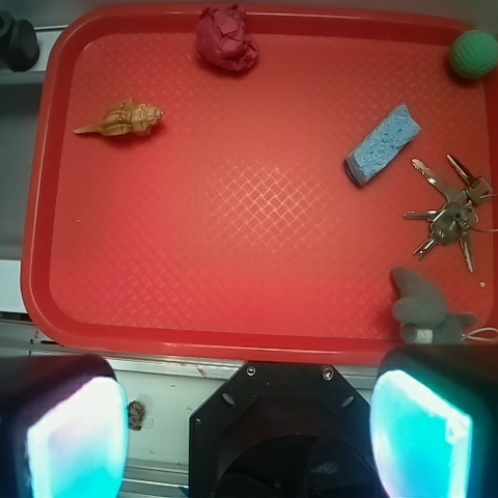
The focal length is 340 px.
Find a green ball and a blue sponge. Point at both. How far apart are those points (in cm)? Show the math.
Green ball: at (473, 53), depth ≈ 28.3 cm
Blue sponge: at (383, 143), depth ≈ 28.4 cm
Difference in the image plane ≈ 12.4 cm
Depth difference = 28.4 − 28.3 = 0.1 cm
Total distance = √(difference in the image plane² + depth difference²) = √(12.4² + 0.1²) = 12.4 cm
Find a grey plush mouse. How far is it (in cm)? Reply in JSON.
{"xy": [424, 305], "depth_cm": 25.1}
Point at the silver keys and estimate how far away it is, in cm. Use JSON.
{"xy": [450, 213], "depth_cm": 29.2}
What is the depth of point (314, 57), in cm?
31.6
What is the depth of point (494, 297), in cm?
28.6
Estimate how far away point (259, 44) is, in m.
0.320
